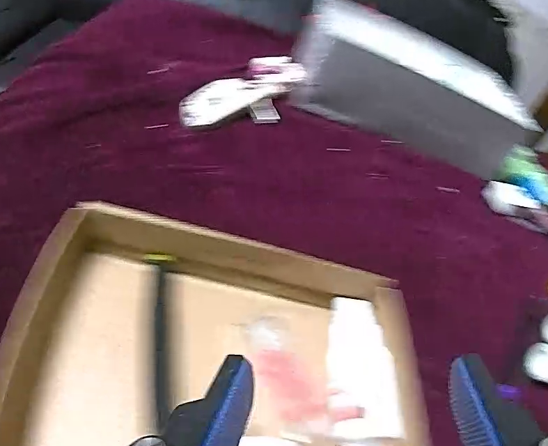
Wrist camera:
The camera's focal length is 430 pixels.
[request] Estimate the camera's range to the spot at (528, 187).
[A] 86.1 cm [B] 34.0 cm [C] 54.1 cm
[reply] C
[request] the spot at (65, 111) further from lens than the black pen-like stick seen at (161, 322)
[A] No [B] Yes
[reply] B
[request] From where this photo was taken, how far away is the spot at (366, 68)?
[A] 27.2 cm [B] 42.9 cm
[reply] B
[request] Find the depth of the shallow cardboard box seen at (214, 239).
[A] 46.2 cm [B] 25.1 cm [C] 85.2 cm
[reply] B
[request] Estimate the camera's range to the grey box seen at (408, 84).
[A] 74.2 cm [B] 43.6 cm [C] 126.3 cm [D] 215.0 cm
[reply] B
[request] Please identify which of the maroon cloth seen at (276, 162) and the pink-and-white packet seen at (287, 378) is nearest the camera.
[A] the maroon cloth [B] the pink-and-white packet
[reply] B
